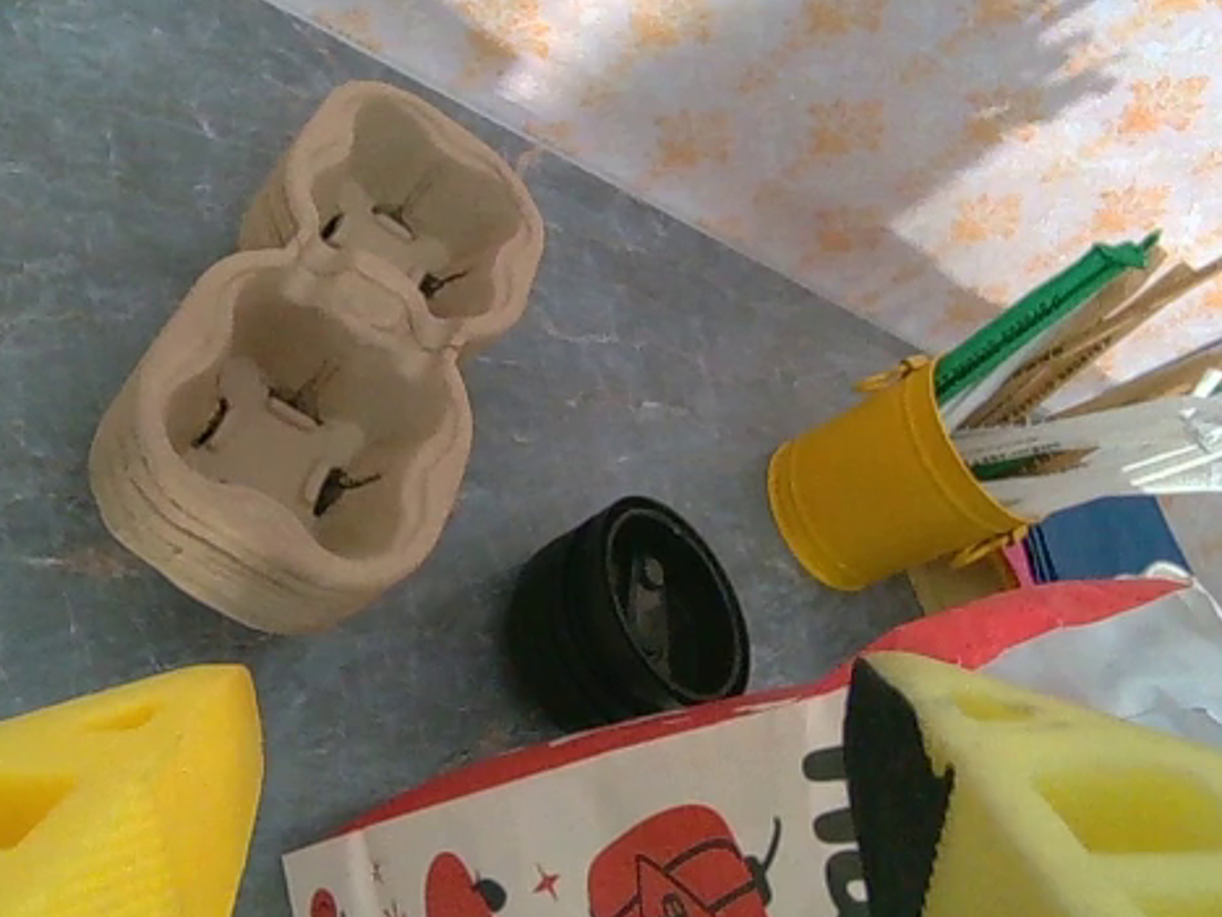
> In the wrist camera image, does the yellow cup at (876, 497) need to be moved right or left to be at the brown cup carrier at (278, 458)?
Left.
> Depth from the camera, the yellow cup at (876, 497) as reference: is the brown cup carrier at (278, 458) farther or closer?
Closer.
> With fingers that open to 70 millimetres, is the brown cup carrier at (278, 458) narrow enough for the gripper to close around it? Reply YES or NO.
NO.
